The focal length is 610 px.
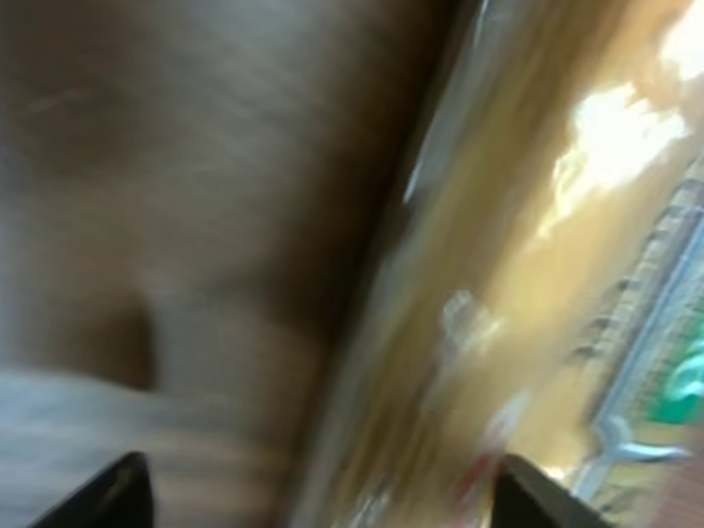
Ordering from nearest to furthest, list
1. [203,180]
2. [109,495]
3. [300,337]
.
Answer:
1. [109,495]
2. [203,180]
3. [300,337]

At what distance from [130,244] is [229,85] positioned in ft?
0.097

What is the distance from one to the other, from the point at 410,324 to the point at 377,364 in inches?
0.41

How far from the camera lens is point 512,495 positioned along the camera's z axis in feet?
0.278

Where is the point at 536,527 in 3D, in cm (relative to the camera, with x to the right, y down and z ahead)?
(2.3, 3.3, 7.6)

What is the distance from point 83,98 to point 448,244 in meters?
0.063

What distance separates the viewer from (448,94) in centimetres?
10.2

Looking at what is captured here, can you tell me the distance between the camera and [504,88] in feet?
0.332

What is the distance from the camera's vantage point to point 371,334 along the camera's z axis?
0.114m

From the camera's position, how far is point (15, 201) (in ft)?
0.284

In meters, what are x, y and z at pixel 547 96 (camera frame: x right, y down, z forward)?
(0.031, -0.026, 0.097)

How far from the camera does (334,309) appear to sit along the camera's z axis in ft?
0.383

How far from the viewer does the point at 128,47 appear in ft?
0.276

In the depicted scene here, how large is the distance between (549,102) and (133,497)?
86mm

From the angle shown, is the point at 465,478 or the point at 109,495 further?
the point at 465,478

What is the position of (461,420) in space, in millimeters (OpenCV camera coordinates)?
(19, 28, 109)

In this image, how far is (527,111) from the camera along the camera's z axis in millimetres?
99

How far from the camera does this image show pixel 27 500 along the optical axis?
108 millimetres

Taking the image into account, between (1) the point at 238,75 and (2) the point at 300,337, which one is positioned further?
(2) the point at 300,337

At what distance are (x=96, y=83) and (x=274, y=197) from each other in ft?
0.106

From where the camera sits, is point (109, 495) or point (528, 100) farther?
point (528, 100)

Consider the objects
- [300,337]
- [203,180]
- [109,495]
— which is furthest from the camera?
[300,337]
